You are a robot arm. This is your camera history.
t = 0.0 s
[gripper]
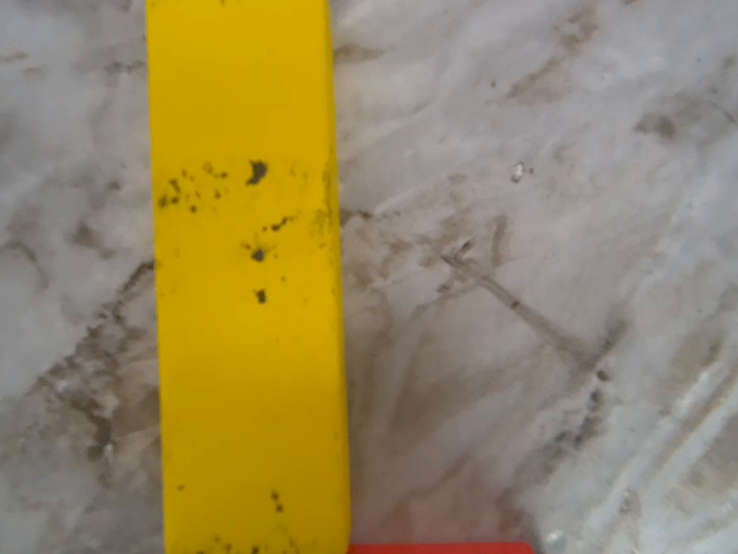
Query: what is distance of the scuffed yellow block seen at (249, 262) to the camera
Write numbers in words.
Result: Eight centimetres.
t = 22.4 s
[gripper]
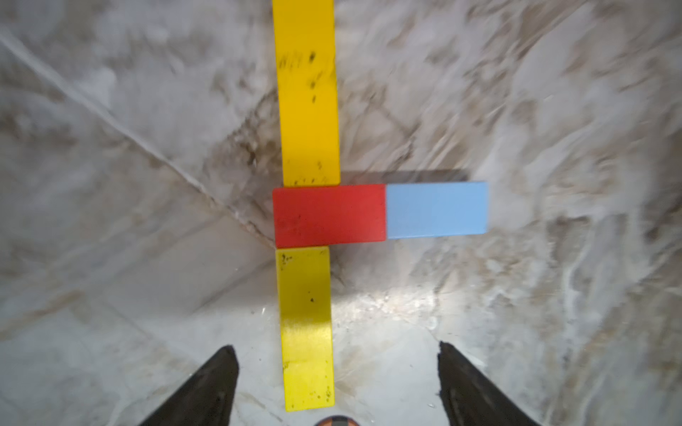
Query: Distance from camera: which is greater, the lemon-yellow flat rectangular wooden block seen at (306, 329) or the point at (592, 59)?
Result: The point at (592, 59).
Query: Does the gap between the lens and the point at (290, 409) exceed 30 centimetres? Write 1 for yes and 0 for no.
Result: 0
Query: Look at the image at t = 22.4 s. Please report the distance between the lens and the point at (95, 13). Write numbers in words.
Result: Twelve centimetres.
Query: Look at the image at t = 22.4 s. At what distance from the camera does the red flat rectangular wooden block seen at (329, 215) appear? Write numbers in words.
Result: Thirteen centimetres.
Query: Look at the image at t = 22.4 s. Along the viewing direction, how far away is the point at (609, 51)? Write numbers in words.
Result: Sixteen centimetres.
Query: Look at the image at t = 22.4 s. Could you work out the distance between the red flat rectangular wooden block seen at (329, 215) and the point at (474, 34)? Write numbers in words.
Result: Fourteen centimetres.
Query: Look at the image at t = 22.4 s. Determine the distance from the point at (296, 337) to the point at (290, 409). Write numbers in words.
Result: Four centimetres.
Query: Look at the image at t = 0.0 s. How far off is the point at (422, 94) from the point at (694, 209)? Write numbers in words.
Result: Five centimetres.
